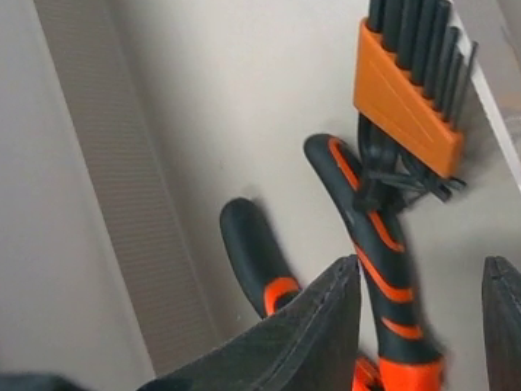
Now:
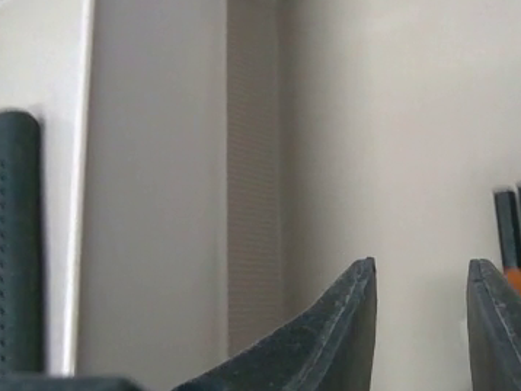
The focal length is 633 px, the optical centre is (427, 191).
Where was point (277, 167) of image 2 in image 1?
[106, 21]
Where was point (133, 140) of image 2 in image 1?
out of view
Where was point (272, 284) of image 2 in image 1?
[130, 117]
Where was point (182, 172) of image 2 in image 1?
out of view
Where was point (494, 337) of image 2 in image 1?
on the gripper
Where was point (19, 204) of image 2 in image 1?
out of view
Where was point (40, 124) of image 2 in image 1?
out of view
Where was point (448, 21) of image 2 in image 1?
out of view
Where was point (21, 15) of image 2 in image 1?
out of view
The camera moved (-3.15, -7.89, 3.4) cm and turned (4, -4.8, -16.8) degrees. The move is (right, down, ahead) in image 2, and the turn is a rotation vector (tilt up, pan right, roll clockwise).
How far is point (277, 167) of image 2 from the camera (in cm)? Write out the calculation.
In image 1: (106, 21)
Lens distortion: small
With the camera's turn undone = (106, 21) rotated by (-4, 4.8, 16.8) degrees = (227, -1)
Parallax in y = -1 - 167 = -168 px
Pixels from centre = -1 - 191 = -192 px
Depth = (focal length * move down - pixels from centre * move ahead) / parallax = (633 * (-7.89) - (-192) * 3.4) / (-168) = (-4994.37 - (-652.8)) / (-168) = -4341.57 / (-168) = 25.8 cm
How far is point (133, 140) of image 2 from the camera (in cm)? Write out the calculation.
In image 1: out of view, so can't triangulate
Depth ≈ 15.6 cm
